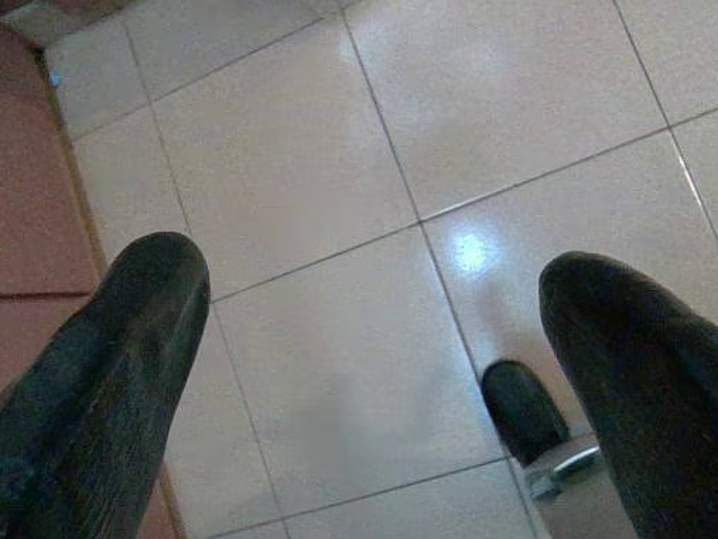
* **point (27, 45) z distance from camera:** 78.6 cm
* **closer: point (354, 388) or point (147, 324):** point (147, 324)
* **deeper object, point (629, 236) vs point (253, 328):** point (253, 328)
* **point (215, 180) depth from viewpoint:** 75.9 cm
